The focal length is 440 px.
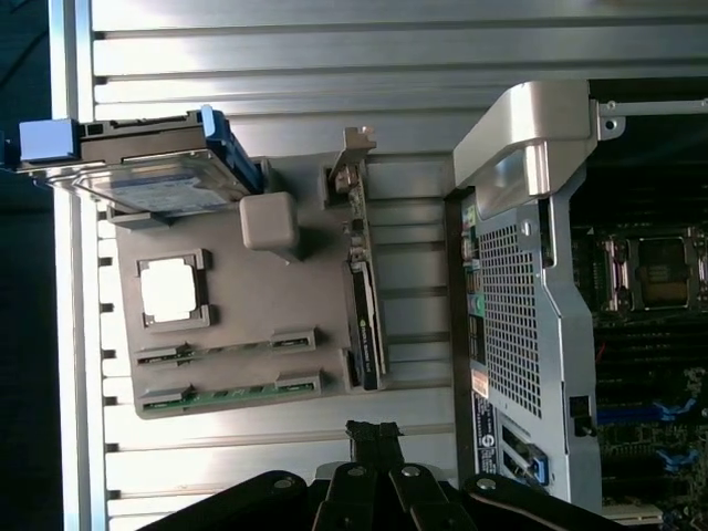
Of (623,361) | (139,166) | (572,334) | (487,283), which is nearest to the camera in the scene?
(572,334)

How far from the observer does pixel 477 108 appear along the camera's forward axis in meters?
0.392

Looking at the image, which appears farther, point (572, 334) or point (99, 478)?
point (99, 478)

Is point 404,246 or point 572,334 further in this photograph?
point 404,246

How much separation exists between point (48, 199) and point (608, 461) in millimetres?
1433

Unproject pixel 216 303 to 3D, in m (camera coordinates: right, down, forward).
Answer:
(-0.115, 0.028, 0.367)

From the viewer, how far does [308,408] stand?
14.74 inches

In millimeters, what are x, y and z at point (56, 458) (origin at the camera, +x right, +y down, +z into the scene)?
(-820, 521, 1193)

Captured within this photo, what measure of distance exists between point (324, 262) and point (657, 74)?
350 mm

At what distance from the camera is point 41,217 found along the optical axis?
122.4 cm

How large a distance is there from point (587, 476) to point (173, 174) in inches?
10.76

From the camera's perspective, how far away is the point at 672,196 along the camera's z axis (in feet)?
1.212

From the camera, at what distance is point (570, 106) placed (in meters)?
0.217

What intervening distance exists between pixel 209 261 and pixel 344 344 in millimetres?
134

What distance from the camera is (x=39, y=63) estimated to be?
1.259m

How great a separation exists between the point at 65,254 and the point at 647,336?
50.3 centimetres

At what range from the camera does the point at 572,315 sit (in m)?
0.214

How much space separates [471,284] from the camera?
0.350 m

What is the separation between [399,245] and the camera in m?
0.385

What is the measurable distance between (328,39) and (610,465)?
44.3 cm

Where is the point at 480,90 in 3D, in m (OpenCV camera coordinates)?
(0.116, -0.164, 0.393)

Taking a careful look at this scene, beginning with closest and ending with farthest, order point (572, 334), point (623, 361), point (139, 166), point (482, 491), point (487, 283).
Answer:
point (482, 491) < point (572, 334) < point (139, 166) < point (487, 283) < point (623, 361)
